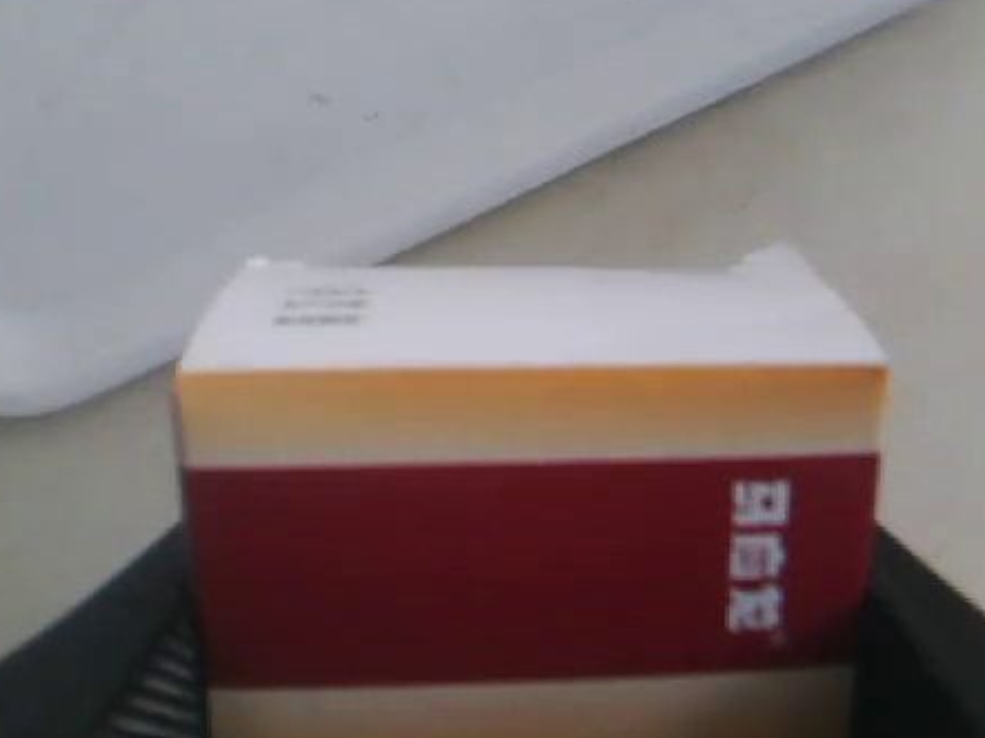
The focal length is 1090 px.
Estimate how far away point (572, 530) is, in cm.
9.0
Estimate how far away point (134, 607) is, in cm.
8.8
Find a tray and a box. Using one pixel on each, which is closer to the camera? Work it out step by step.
Tray: at (154, 36), depth ≈ 22.1 cm
Box: at (530, 525), depth ≈ 8.9 cm
Compare the depths: 8.9 < 22.1
Answer: box
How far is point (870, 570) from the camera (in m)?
0.097
